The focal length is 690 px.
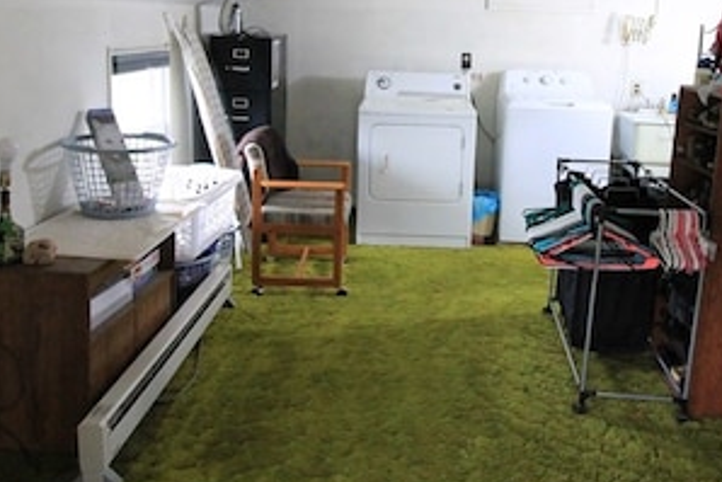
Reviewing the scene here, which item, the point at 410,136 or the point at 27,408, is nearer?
the point at 27,408

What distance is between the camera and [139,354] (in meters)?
2.54

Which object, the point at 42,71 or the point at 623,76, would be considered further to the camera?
the point at 623,76

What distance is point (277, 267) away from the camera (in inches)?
155

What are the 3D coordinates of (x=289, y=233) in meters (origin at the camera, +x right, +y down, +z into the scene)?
(-0.40, -0.06, 3.99)

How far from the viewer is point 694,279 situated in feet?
8.51

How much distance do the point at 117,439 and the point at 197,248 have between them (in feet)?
3.14

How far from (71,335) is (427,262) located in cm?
224

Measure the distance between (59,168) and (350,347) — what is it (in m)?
1.37

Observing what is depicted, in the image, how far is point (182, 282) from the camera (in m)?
3.05

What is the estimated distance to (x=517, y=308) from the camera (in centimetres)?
344

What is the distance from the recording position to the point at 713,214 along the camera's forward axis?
2.35m

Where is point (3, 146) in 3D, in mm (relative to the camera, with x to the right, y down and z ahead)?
(-1178, -327, 2347)

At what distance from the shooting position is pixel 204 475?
7.50ft

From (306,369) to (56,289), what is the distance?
1063 millimetres

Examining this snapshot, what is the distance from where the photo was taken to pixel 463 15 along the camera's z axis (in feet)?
15.0

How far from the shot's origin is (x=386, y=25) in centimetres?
463

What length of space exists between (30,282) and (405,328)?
5.31 ft

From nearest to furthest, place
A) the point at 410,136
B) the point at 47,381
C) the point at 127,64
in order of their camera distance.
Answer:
the point at 47,381, the point at 127,64, the point at 410,136

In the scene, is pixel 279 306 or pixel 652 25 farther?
pixel 652 25

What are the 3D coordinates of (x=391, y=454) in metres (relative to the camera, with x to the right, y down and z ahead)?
(0.11, 0.68, 2.38)

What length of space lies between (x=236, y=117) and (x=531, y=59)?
207cm

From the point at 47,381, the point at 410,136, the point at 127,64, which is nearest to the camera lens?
the point at 47,381
